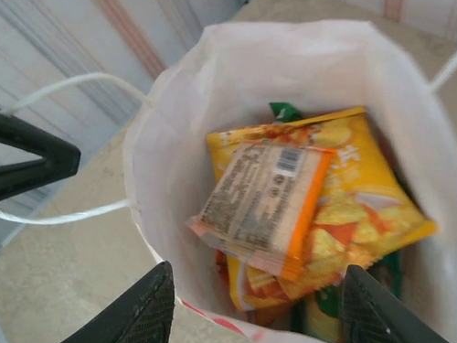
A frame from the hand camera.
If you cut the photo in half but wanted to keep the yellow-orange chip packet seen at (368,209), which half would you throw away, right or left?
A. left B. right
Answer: A
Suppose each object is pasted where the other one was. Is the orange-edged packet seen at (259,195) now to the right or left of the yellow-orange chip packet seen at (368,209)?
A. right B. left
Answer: A
